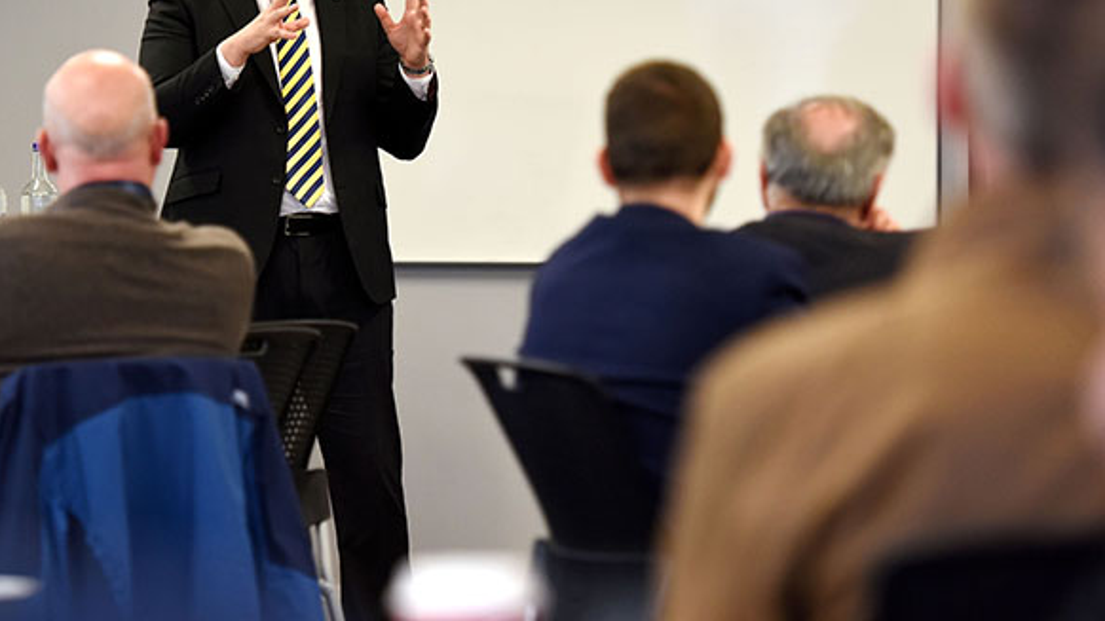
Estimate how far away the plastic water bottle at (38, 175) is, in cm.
981.2
